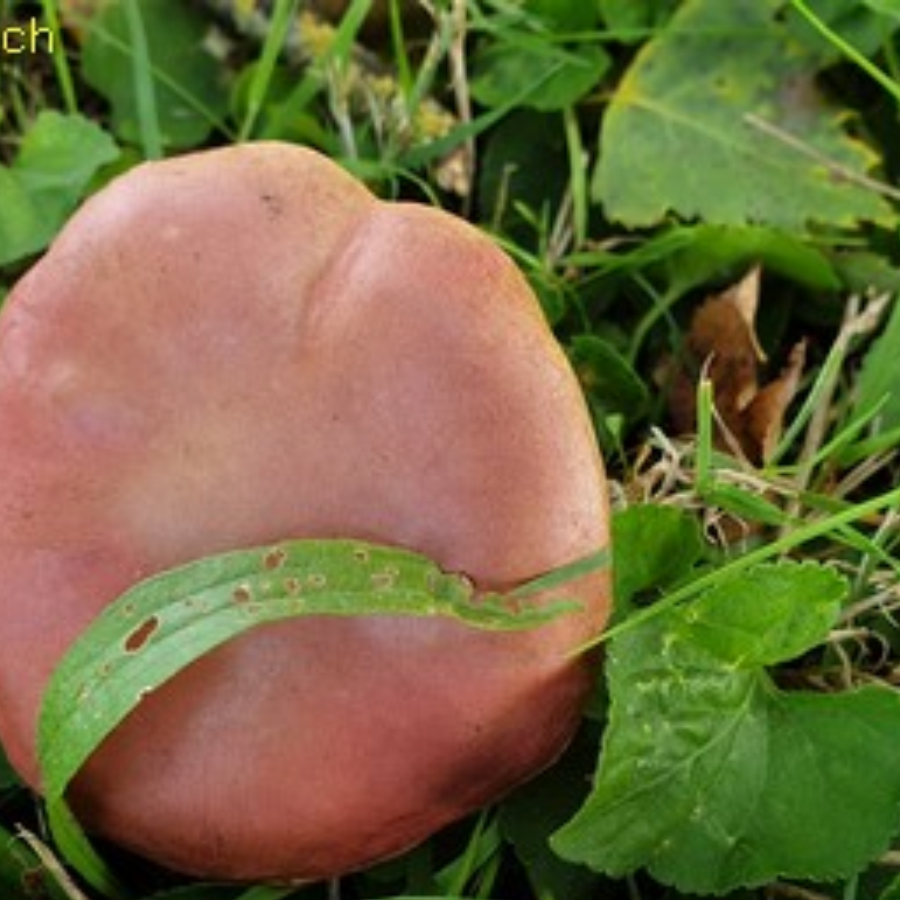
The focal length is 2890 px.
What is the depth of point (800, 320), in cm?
51.8
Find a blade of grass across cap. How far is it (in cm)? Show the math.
Position in the image: (236, 611)
Edge pixels: (47, 695), (572, 604)
Size in the image = sqrt((572 - 47)^2 + (695 - 604)^2) = 533 px
Real size ≈ 7.3 cm
Depth = focal length * real size / size in the image = 2890 * 7.3 / 533 = 39.6 cm
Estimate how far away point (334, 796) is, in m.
0.406
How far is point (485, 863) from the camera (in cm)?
45.5
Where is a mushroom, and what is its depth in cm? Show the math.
Position in the image: (274, 439)
Edge pixels: (190, 159), (358, 866)
Size in the image = sqrt((358 - 190)^2 + (866 - 159)^2) = 727 px
Real size ≈ 10.2 cm
Depth = focal length * real size / size in the image = 2890 * 10.2 / 727 = 40.5 cm
